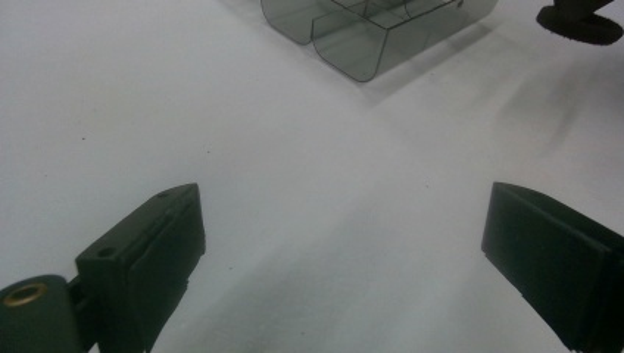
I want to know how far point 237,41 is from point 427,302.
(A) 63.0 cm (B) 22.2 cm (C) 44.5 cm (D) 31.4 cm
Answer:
B
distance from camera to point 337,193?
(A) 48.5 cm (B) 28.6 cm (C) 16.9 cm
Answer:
C
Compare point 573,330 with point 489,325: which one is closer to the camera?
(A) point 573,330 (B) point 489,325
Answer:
A
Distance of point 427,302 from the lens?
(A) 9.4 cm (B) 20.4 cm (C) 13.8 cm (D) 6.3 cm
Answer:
C
